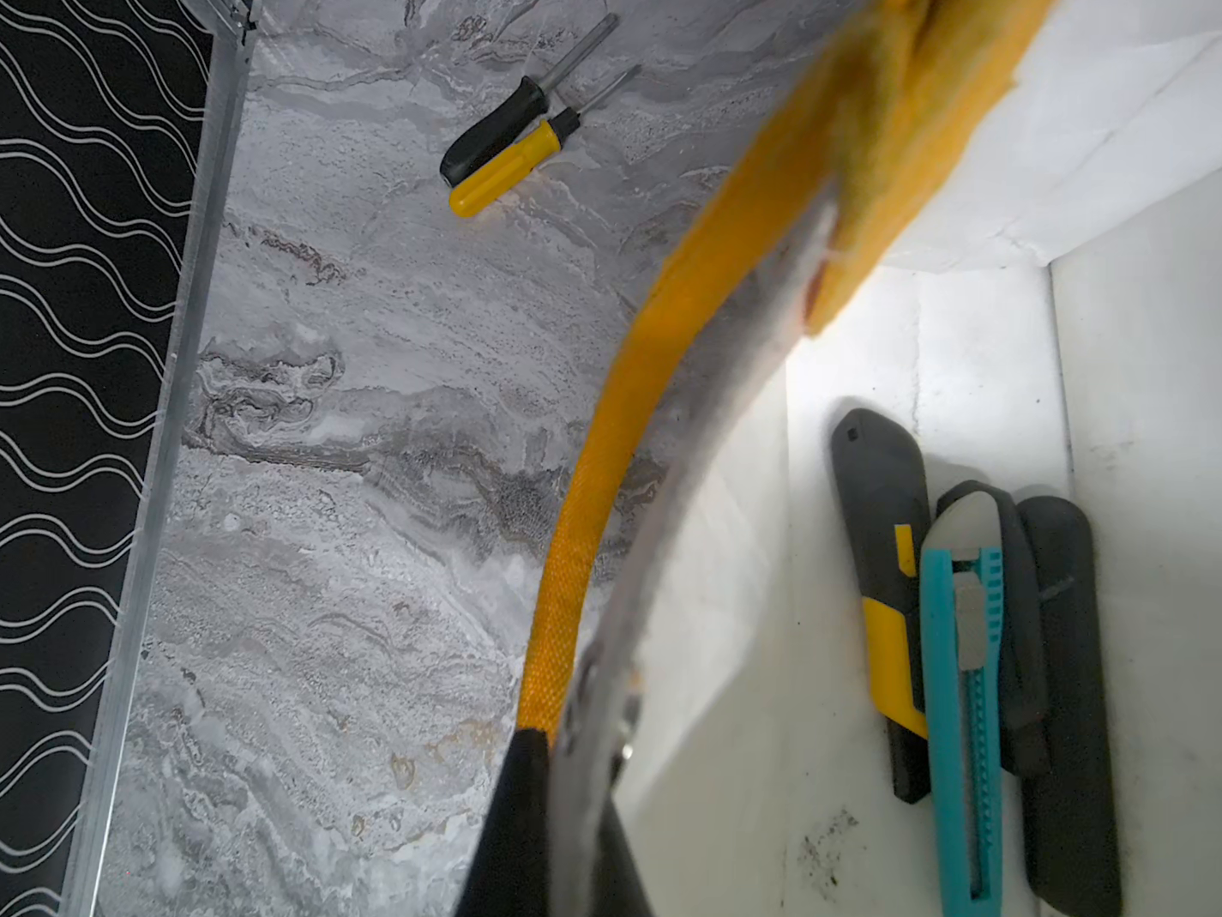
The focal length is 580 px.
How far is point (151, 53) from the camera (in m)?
0.432
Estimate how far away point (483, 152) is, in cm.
34.9
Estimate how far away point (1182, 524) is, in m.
0.226
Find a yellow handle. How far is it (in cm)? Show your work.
Location: (514, 161)
Endpoints: (452, 211), (554, 132)
Span in pixels = sqrt((554 - 452)**2 + (211 - 132)**2) = 129 px
Real span ~ 7.5 cm
Distance = focal length * real span / span in pixels = 580 * 7.5 / 129 = 33.7 cm
